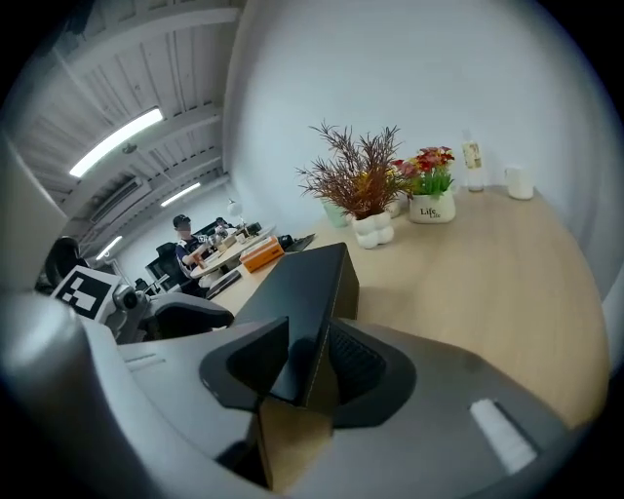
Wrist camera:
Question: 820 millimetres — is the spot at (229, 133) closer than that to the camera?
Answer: no

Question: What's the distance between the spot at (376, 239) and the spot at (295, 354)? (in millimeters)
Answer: 303 millimetres

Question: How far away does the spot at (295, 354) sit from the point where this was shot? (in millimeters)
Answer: 102 millimetres

